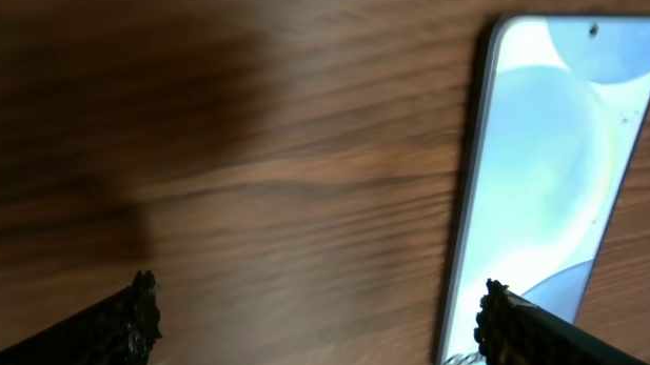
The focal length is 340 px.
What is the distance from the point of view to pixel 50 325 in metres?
0.104

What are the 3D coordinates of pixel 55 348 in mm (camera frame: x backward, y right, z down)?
(-61, -49, 30)

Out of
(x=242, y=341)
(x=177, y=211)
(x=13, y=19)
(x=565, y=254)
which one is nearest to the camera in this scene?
(x=13, y=19)

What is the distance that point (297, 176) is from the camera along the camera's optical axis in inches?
4.29

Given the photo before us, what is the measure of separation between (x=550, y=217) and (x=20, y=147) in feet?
0.586

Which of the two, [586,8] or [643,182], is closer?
[586,8]

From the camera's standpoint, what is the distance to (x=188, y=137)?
0.096 m

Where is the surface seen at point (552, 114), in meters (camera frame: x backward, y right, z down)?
(-0.120, 0.080, -0.024)

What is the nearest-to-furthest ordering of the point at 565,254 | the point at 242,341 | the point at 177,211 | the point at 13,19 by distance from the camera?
the point at 13,19 → the point at 177,211 → the point at 242,341 → the point at 565,254

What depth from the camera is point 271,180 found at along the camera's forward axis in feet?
0.352

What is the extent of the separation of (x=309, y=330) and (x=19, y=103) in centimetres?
11.5

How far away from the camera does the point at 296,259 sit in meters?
0.120

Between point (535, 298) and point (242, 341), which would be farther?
point (535, 298)

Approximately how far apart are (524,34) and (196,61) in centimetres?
9.8

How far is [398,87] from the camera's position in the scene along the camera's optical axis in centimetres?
10.8

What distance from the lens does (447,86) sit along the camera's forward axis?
0.369ft

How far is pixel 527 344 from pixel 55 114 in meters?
0.127

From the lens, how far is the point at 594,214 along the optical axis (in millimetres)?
145

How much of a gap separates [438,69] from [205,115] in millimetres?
73

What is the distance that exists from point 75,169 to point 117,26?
0.129 feet

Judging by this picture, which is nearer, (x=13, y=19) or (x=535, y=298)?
(x=13, y=19)

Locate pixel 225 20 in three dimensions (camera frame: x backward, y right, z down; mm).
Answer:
(-88, -26, -42)

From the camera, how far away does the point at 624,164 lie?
140 millimetres
